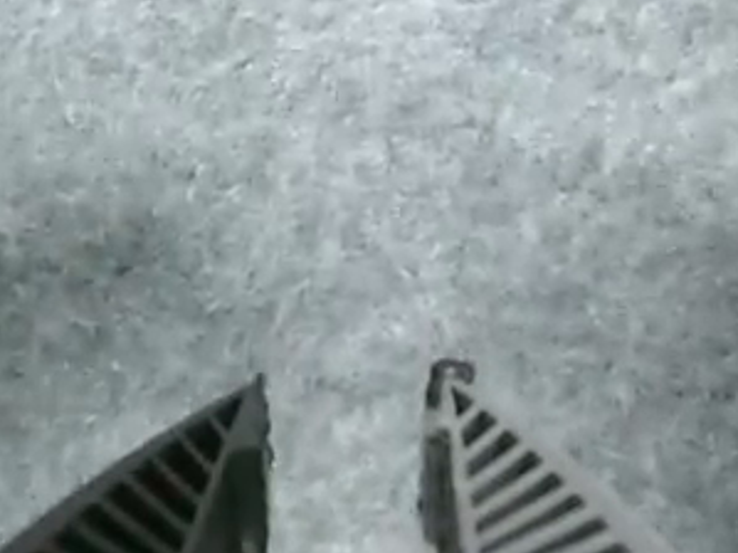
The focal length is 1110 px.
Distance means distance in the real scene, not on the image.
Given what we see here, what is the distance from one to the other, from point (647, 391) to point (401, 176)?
58 mm

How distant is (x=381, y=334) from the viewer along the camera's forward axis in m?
0.199

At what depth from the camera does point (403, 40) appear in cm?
21.4

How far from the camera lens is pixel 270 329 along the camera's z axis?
198 mm

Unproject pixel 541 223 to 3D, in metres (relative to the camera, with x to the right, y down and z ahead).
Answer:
(0.032, -0.010, 0.206)

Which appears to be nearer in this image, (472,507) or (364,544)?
(472,507)

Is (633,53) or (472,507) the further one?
(633,53)

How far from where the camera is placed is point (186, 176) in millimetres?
204

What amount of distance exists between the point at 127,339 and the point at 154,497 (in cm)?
8.6

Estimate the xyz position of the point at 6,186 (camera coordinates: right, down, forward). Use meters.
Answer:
(-0.067, -0.017, 0.202)

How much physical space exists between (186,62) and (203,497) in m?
0.117

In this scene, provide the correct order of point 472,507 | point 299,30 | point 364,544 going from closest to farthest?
point 472,507, point 364,544, point 299,30

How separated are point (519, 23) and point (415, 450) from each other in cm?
8.5

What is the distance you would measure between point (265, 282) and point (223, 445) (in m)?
0.081

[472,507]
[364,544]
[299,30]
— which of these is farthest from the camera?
[299,30]

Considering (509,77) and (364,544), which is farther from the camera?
(509,77)

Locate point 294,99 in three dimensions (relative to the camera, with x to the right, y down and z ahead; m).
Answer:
(-0.014, -0.033, 0.209)

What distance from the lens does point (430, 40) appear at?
214 mm

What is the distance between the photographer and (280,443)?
19.3 centimetres

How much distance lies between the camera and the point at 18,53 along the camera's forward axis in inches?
8.21

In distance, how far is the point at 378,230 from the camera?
20.4 centimetres

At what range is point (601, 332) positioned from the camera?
201 mm

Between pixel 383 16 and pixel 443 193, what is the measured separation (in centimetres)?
3.8
